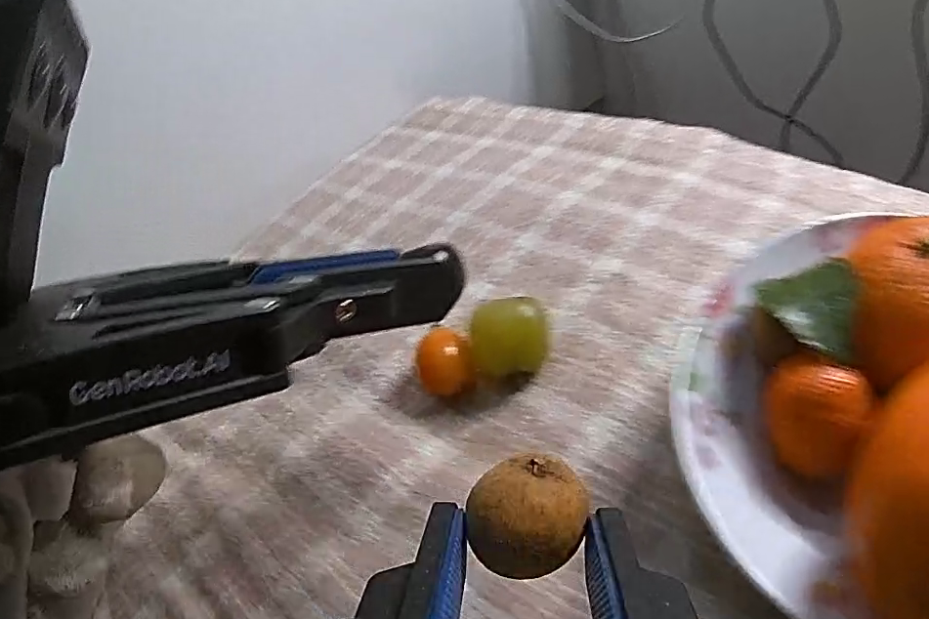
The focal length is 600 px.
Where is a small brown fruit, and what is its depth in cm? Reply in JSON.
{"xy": [527, 506], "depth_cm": 11.3}
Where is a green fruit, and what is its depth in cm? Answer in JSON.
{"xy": [512, 325], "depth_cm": 22.9}
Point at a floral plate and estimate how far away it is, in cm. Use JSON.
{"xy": [778, 523], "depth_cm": 15.0}
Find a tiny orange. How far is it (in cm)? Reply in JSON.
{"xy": [446, 369], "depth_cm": 23.5}
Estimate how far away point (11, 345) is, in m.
0.090
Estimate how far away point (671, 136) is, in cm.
33.4
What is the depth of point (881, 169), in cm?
50.6
